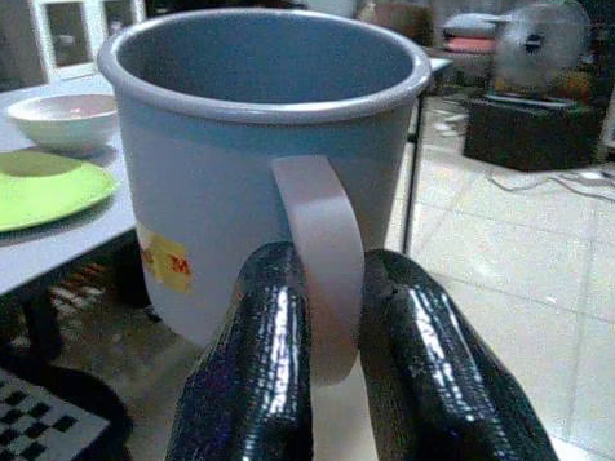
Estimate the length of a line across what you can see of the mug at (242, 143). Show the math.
Real span ≈ 10.3 cm
Edges: (191, 340), (278, 11)
Span in the image = √((278 − 191)² + (340 − 11)²) = 340 px
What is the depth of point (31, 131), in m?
0.589
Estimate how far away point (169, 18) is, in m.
0.151
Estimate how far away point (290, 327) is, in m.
0.070
